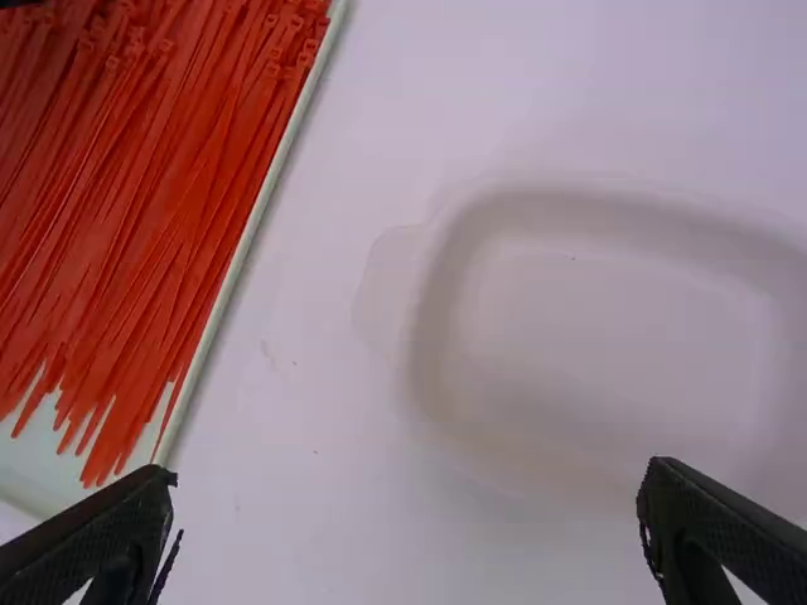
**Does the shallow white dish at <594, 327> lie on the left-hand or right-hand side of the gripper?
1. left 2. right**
2. right

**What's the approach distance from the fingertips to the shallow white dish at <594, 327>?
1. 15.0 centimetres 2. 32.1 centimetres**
1. 15.0 centimetres

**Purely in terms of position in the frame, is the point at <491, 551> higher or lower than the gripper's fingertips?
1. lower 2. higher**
1. lower

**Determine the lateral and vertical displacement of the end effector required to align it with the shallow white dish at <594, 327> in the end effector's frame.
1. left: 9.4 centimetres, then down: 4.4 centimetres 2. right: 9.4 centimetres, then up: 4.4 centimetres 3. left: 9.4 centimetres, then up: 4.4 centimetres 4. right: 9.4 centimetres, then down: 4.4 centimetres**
4. right: 9.4 centimetres, then down: 4.4 centimetres

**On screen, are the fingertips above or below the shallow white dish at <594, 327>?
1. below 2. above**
1. below

